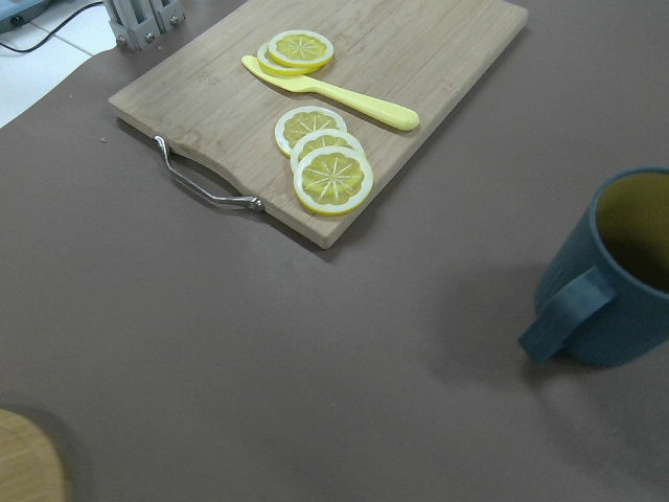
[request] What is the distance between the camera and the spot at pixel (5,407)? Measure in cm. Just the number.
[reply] 29.5
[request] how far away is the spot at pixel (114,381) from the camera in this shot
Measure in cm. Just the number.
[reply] 30.3
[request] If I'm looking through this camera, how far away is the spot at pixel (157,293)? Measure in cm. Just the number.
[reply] 33.6
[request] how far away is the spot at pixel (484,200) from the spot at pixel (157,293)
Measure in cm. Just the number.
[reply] 25.0
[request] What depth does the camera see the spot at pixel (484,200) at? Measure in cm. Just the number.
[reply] 37.3
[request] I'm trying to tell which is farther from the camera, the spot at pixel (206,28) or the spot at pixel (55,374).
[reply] spot at pixel (206,28)
